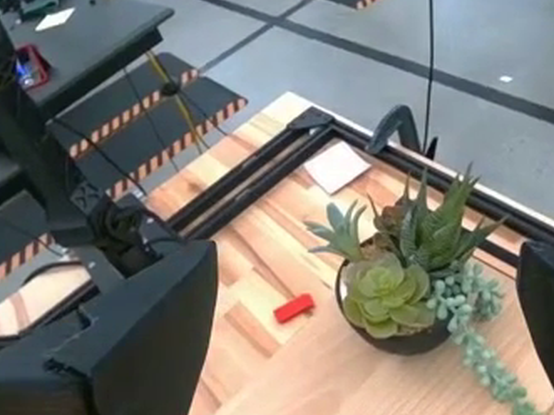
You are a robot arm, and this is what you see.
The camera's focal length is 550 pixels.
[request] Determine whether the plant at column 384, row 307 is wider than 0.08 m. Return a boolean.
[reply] False
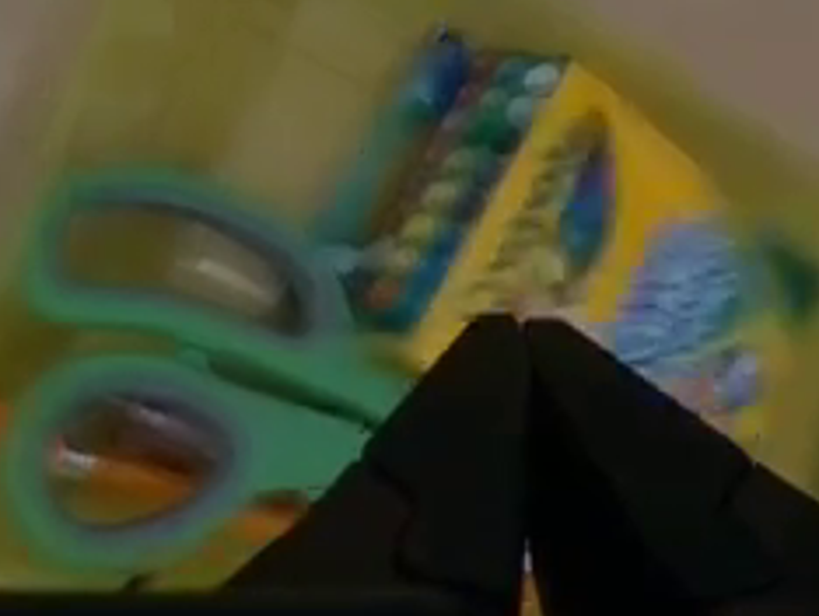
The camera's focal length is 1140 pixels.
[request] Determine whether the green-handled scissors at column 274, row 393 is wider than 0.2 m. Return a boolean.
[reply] False
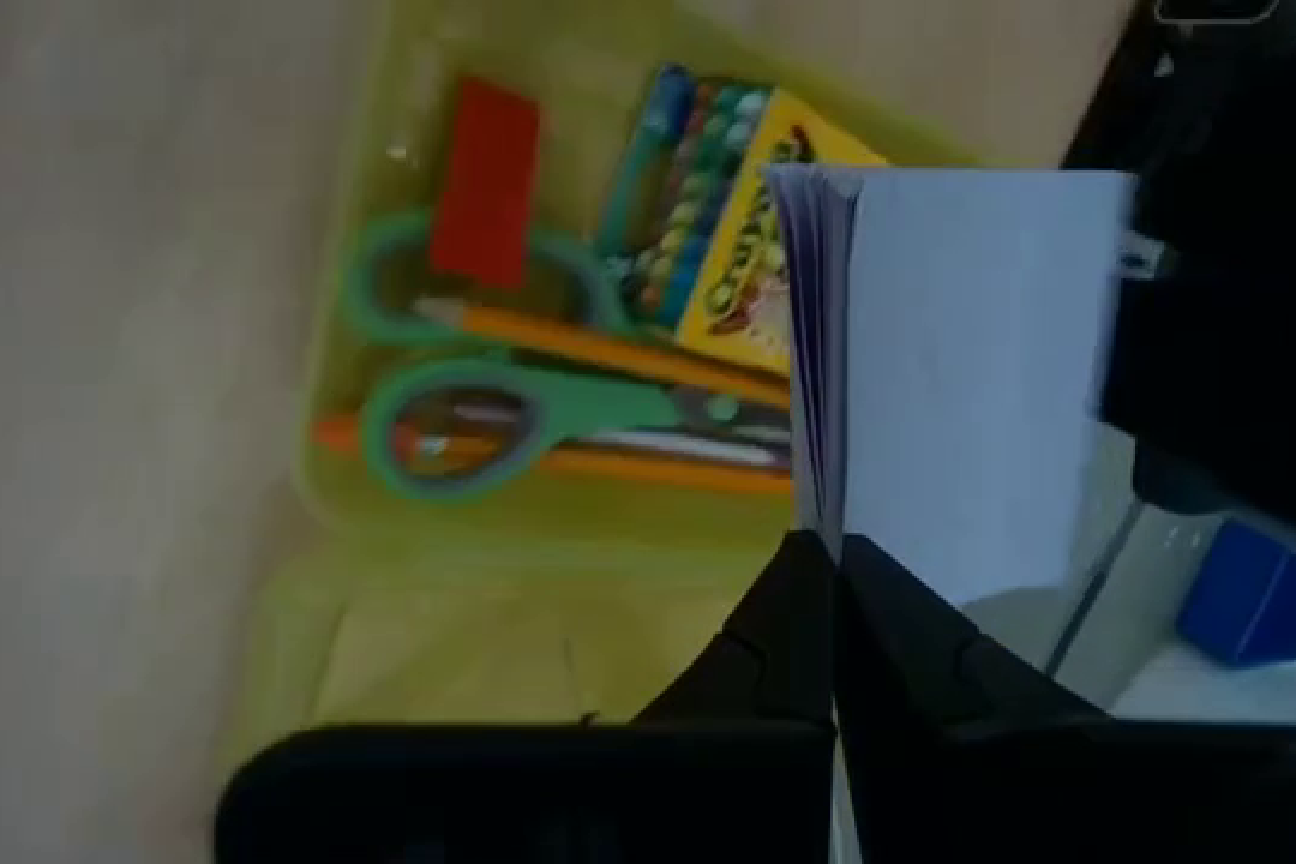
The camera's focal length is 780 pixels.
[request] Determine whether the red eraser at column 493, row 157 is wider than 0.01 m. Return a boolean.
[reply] True
